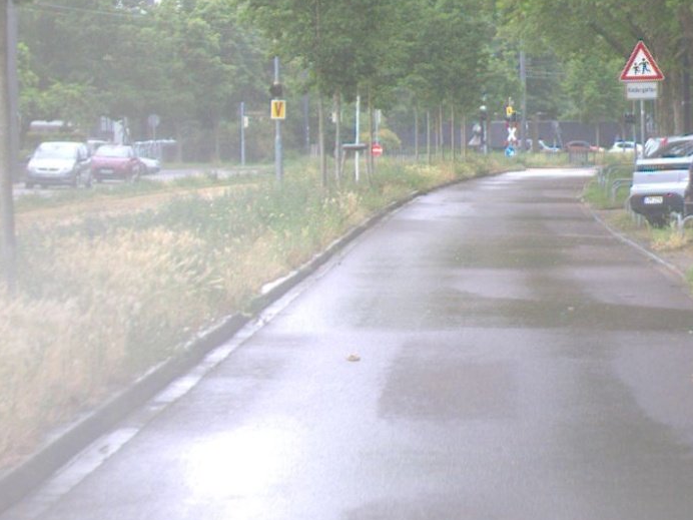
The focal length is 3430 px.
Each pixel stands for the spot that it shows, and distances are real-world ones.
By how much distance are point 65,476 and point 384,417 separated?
3.96 meters

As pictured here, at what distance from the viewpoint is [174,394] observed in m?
19.9

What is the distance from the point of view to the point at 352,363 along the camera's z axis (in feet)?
76.5

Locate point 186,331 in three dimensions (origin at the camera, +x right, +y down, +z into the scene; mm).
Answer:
(-1041, 461, 22504)

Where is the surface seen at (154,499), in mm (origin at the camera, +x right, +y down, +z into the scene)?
(-814, 1015, 14698)

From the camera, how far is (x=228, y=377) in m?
21.7

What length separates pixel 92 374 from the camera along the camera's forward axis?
1794cm

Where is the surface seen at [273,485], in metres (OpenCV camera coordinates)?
(-0.32, 0.98, 15.15)

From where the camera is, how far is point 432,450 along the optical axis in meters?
16.8

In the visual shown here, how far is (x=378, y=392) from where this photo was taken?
20.4m

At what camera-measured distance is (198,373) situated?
1991 centimetres

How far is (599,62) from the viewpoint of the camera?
63.7 m

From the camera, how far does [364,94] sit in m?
72.2
